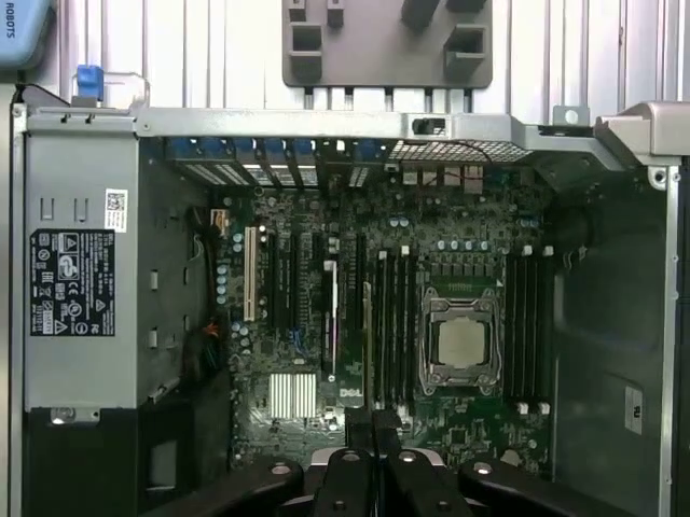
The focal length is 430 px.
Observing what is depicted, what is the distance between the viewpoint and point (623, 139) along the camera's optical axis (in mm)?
261

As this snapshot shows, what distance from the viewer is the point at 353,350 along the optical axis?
1.328ft

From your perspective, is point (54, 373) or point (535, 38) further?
point (535, 38)

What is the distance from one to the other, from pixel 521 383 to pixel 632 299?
0.470 feet

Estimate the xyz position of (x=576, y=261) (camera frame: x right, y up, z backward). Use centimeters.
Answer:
(20.8, 0.3, -37.8)

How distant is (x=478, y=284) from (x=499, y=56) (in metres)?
0.231

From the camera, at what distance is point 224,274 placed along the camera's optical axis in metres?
0.396

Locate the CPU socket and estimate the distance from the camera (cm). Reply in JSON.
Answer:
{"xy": [460, 343], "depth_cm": 40.0}

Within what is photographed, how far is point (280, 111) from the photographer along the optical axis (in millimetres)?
251

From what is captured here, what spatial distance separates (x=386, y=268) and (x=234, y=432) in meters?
0.211

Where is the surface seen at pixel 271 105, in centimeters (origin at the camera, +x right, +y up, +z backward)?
(-7.1, 15.8, -42.0)

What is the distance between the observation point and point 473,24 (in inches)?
16.44

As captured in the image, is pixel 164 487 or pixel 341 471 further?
pixel 164 487

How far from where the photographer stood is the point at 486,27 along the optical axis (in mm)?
378

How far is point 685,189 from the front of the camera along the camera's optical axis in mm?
259

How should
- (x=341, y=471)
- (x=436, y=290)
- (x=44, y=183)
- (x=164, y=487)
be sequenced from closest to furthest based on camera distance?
(x=341, y=471) < (x=44, y=183) < (x=164, y=487) < (x=436, y=290)

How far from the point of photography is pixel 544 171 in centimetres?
35.2

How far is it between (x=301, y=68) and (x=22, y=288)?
0.953 feet
